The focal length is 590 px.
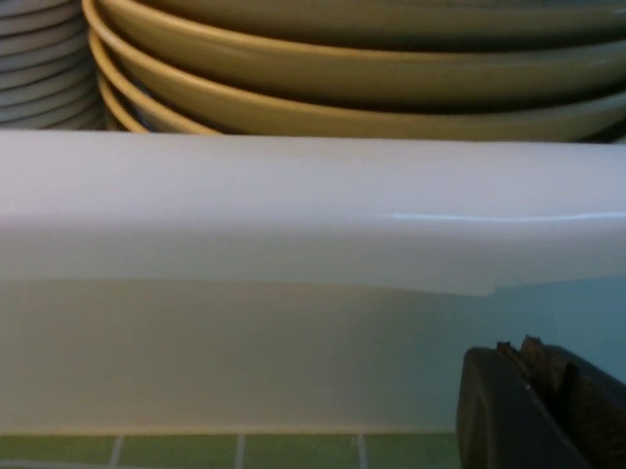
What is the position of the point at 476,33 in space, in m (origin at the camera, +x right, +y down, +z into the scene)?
(0.041, -0.051, 0.151)

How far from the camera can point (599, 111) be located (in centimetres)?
17.3

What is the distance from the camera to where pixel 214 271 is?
13.1 centimetres

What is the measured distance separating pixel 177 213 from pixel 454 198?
6.0 centimetres

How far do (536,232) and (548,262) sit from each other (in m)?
0.010

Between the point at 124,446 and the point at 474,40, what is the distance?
17.0 cm

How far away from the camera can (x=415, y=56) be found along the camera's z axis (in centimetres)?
15.0

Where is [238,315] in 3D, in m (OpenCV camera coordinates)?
(-0.019, 0.021, 0.148)

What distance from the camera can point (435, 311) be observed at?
0.490ft

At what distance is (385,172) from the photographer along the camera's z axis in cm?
13.4

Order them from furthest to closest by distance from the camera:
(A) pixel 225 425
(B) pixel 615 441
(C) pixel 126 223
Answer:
1. (A) pixel 225 425
2. (C) pixel 126 223
3. (B) pixel 615 441

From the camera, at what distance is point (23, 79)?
21.1 cm

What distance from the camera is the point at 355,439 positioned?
21.1 cm

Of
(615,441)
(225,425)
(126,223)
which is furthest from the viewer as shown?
(225,425)

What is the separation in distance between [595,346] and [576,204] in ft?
0.182

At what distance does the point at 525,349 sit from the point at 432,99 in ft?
0.250

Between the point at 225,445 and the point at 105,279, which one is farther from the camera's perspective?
the point at 225,445

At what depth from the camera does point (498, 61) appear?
153 millimetres

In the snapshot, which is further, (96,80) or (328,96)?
(96,80)

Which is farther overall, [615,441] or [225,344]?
[225,344]

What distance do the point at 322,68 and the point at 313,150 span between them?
0.098 feet

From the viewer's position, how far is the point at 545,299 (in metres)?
0.147

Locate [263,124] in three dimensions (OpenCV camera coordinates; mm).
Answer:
(-14, -32, 169)
